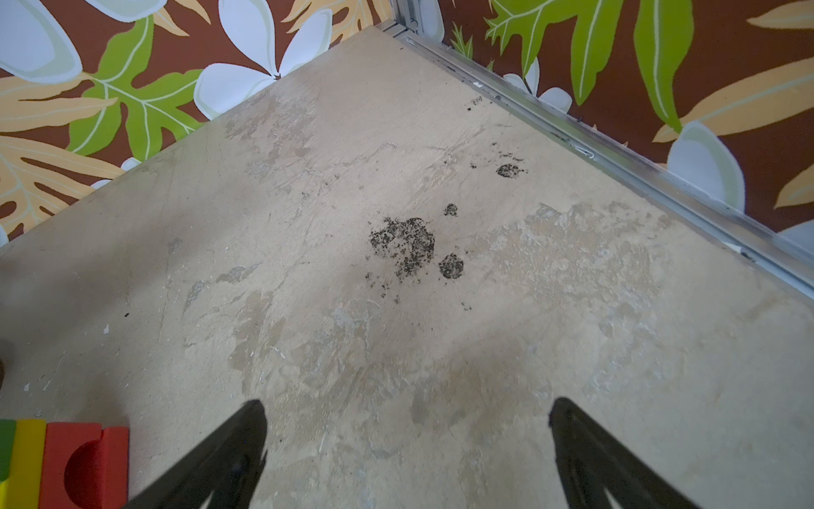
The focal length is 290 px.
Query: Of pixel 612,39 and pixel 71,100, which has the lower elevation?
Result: pixel 612,39
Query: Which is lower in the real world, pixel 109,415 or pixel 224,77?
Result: pixel 109,415
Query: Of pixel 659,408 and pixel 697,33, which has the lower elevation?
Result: pixel 659,408
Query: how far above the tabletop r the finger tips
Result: 8.7 centimetres
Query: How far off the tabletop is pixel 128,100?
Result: 4.8 centimetres
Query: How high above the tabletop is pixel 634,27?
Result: 4.7 centimetres
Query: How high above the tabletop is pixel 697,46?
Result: 4.9 centimetres
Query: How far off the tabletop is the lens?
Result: 19.2 centimetres
